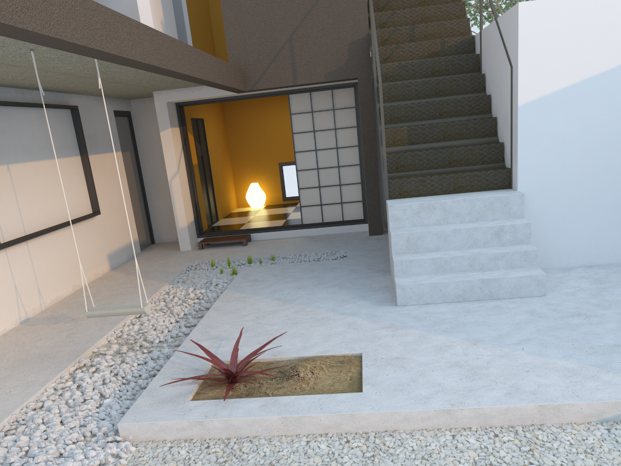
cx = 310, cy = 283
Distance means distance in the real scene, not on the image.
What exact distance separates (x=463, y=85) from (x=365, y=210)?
2.46m

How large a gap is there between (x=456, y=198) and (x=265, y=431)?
2800 millimetres

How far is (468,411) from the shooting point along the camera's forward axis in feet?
9.01

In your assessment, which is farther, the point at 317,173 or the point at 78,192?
the point at 317,173

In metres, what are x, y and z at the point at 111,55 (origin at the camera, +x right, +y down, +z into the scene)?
(-1.18, -1.35, 3.18)

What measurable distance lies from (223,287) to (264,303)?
101 centimetres

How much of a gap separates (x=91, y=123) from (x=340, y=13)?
3369mm

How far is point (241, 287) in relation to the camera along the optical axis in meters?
5.35

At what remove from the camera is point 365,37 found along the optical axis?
643 cm

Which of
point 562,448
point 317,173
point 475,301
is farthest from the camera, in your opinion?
point 317,173

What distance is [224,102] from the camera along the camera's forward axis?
10.1 meters

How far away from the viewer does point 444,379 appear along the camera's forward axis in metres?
3.06

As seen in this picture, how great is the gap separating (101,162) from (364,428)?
5607mm

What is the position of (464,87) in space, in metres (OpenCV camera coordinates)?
(1.61, -2.05, 5.61)

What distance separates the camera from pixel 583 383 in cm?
285

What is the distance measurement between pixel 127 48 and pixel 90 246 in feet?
12.1

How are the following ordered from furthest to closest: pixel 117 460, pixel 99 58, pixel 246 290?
pixel 246 290
pixel 99 58
pixel 117 460

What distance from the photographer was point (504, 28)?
477 cm

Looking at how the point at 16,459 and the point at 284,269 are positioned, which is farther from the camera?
the point at 284,269

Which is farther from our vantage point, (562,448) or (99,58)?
(99,58)

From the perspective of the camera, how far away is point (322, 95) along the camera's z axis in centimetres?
740

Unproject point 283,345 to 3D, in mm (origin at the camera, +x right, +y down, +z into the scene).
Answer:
(-191, 437, 3784)

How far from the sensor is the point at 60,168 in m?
5.97
